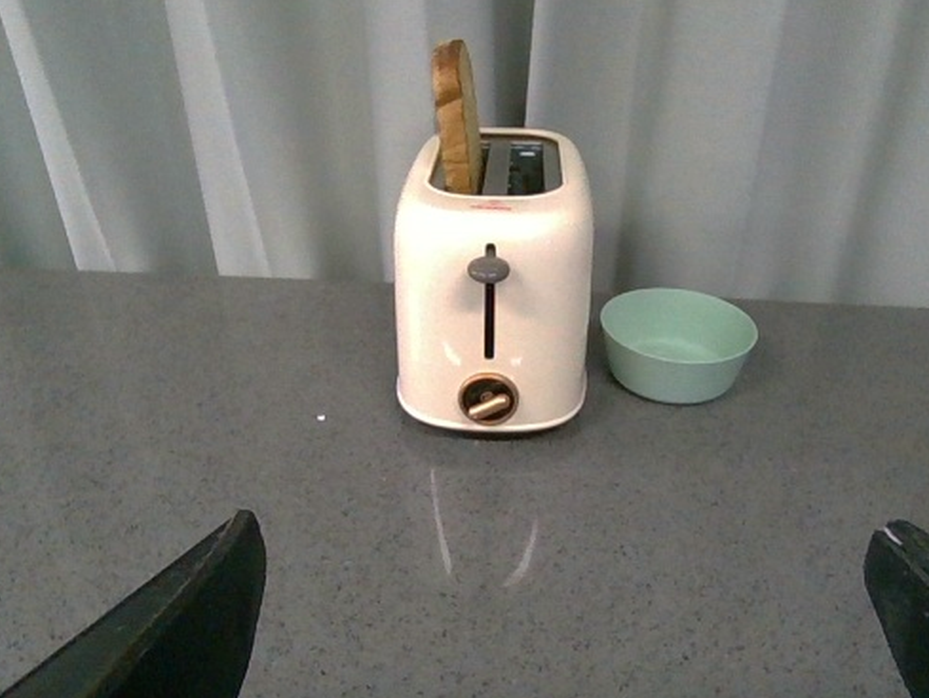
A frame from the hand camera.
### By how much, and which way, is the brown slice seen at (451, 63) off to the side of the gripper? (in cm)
left 3.4 centimeters

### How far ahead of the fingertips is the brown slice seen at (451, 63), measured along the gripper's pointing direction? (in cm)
44.7 centimeters

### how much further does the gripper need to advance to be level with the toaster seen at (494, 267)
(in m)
0.337 meters

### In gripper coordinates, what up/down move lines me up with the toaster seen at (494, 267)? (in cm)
down 9.2 centimeters

